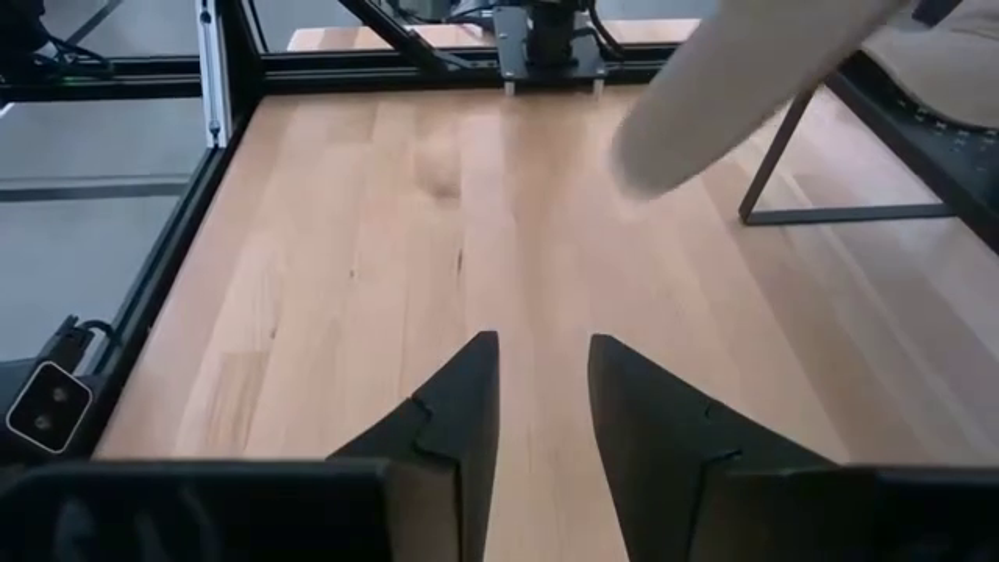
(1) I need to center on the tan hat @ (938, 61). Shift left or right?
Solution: right
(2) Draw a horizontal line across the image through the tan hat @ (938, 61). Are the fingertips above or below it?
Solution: below
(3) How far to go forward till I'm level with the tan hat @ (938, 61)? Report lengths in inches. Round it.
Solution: approx. 8 in
